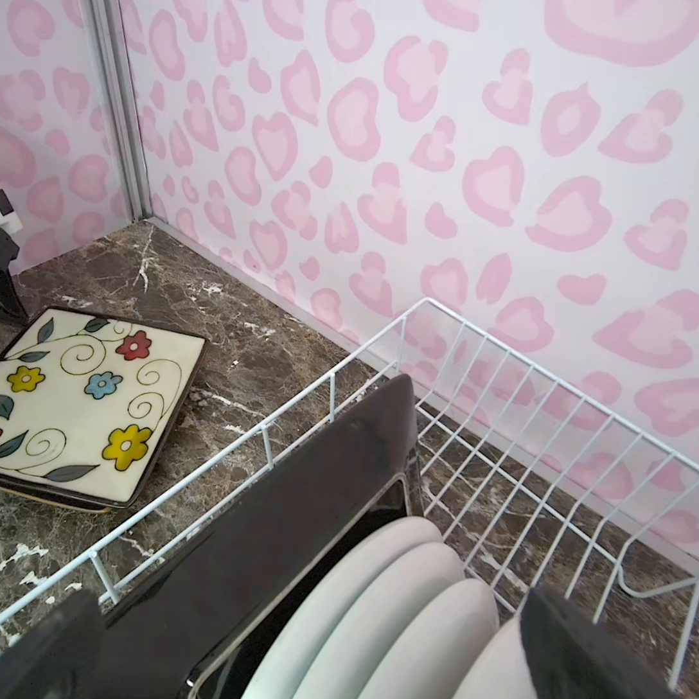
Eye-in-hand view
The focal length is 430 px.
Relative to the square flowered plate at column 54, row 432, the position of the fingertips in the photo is lower.
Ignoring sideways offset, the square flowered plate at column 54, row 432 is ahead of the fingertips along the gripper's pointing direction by 28 cm.
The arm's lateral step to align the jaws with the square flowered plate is 25 cm left.
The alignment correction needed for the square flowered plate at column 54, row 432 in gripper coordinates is 25 cm left and 15 cm down.
